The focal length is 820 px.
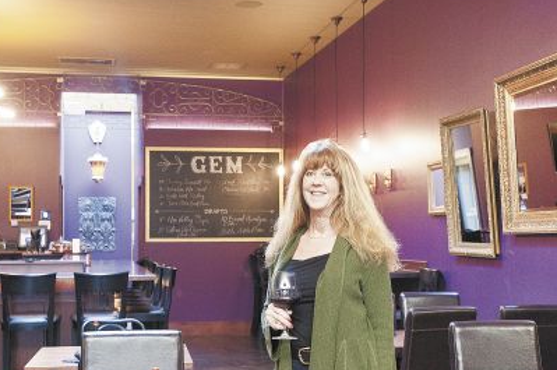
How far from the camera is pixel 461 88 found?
241 inches

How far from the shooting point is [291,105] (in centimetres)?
1099

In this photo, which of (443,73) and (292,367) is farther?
(443,73)

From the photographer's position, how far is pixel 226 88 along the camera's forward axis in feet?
36.7

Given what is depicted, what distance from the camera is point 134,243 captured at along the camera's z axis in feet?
35.6

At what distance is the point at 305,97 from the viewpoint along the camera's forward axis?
10.3 meters

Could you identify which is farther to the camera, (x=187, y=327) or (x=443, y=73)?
(x=187, y=327)

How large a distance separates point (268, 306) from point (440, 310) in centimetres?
191

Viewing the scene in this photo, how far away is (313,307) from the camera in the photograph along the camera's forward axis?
2578 mm

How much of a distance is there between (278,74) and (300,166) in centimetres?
851

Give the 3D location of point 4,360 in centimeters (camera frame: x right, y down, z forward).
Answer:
(-198, 127, 586)

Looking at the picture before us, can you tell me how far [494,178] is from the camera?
5.64 meters

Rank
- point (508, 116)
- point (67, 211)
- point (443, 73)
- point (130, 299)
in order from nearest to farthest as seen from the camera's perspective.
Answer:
point (508, 116)
point (443, 73)
point (130, 299)
point (67, 211)

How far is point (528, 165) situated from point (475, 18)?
1.31 metres

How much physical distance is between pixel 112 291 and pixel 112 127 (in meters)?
5.07

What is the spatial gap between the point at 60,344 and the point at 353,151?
351 centimetres

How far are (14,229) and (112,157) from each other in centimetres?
158

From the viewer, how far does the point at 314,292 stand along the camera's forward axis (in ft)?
8.45

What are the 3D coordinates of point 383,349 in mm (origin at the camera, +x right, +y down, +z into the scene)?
(328, 516, 2554)

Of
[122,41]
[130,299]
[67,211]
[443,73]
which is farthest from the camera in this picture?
[67,211]

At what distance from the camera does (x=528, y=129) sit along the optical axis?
204 inches

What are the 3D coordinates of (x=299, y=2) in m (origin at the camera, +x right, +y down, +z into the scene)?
(0.19, -1.68, 7.61)

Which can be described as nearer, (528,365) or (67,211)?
(528,365)
